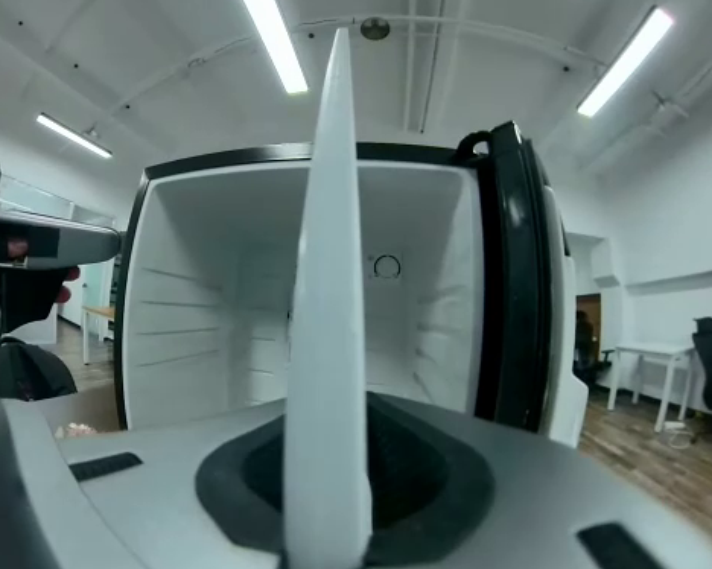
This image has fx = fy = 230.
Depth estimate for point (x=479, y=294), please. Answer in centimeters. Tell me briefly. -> Measured from the camera, point (x=479, y=294) is 17.9 cm away.
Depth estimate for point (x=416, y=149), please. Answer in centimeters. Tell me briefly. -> Measured from the camera, point (x=416, y=149) is 19.8 cm away.
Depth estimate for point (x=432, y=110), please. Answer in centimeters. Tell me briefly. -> Measured from the camera, point (x=432, y=110) is 221.4 cm away.
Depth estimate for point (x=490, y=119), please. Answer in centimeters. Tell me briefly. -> Measured from the camera, point (x=490, y=119) is 221.8 cm away.
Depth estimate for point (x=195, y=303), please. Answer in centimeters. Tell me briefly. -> Measured from the camera, point (x=195, y=303) is 31.0 cm away.
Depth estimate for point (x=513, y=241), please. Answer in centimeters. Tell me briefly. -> Measured from the camera, point (x=513, y=241) is 15.5 cm away.
